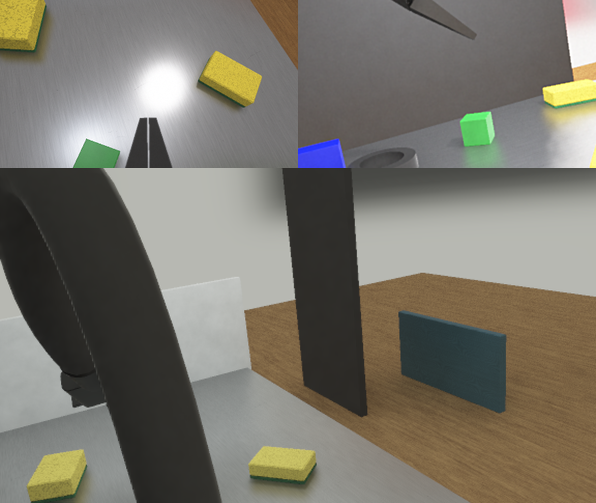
am i left of the block at (95, 164)
No.
How much farther forward along the tool axis is the block at (95, 164) than the fingertips? [mm] Just the number.
75
Seen from my wrist camera, is the block at (95, 164) above or below my line, and how far? [mm] Just the number. Positive means down.
116
Along the approach direction, how far must the gripper still advance to reach the sponge at (230, 79)? [mm] Just the number.
219
how far is the sponge at (230, 79) off the gripper centerline, left or right? [mm] Just the number. Use signs: + is right.
154
